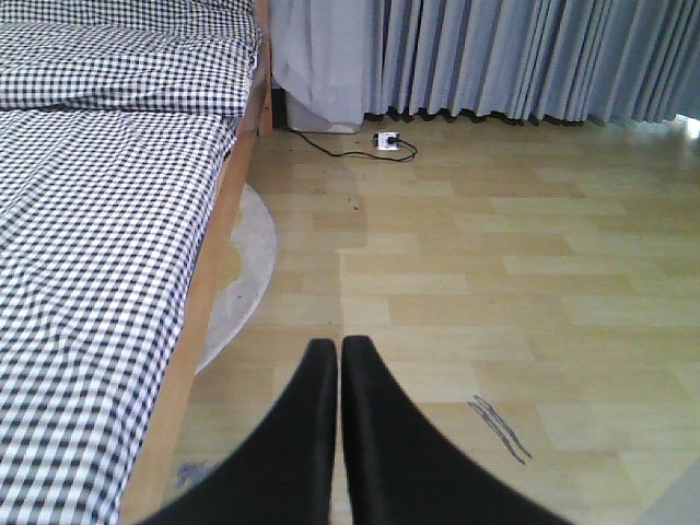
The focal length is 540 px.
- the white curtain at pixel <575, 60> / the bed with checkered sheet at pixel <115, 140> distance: 193 cm.
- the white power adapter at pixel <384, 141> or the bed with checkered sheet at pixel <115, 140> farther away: The white power adapter.
